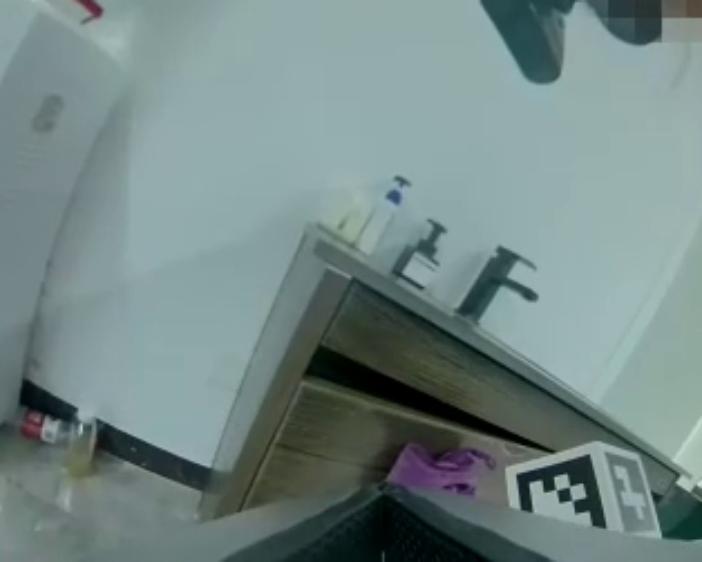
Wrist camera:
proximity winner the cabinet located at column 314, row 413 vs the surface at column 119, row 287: The cabinet located at column 314, row 413.
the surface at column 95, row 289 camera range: 65 centimeters.
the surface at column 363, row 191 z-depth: 71 centimeters.
